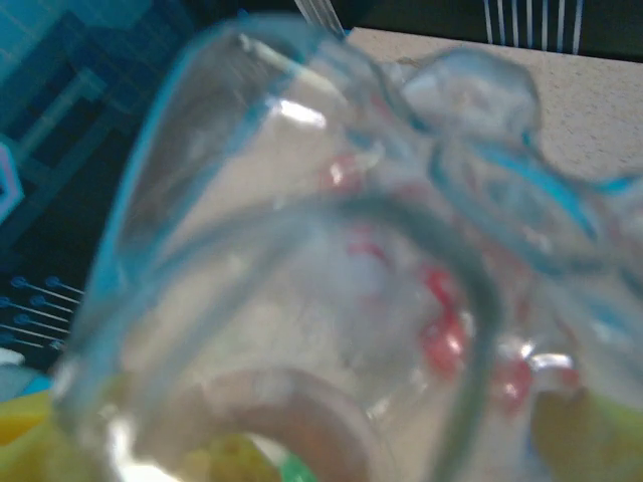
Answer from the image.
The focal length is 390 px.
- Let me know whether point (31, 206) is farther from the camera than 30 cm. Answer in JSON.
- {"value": true}
